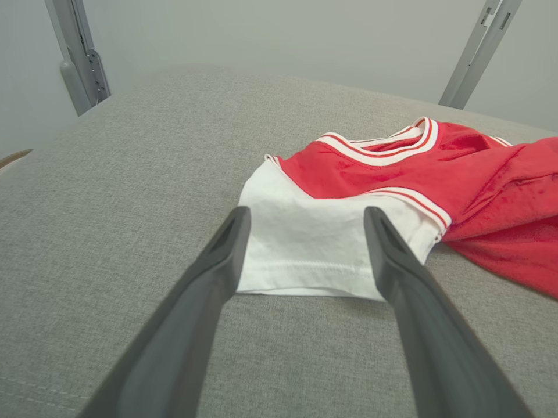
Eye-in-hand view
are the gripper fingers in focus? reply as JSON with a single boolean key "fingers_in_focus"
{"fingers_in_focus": false}
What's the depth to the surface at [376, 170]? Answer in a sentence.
Seen from the camera, the surface at [376, 170] lies at a depth of 25.1 centimeters.
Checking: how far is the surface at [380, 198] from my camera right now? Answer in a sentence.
The surface at [380, 198] lies at roughly 18.1 centimeters from the camera.
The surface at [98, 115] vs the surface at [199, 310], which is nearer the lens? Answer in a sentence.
Comparing how far the surface at [98, 115] and the surface at [199, 310] are from the camera, the nearer is the surface at [199, 310].
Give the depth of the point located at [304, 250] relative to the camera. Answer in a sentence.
The distance from the camera to the point located at [304, 250] comes out to 19.0 centimeters.
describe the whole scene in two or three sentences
A red and white garment with striped trim lies on a grey fabric-like surface, running out of frame on the right. Two dark gripper fingers reach in from the bottom, one on each side of the white part. Behind the surface is a plain pale wall with metal strips at the upper left and upper right.
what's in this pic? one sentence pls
A wrist-camera view of two dark gripper fingers in front of a red and white piece of clothing on a grey surface.
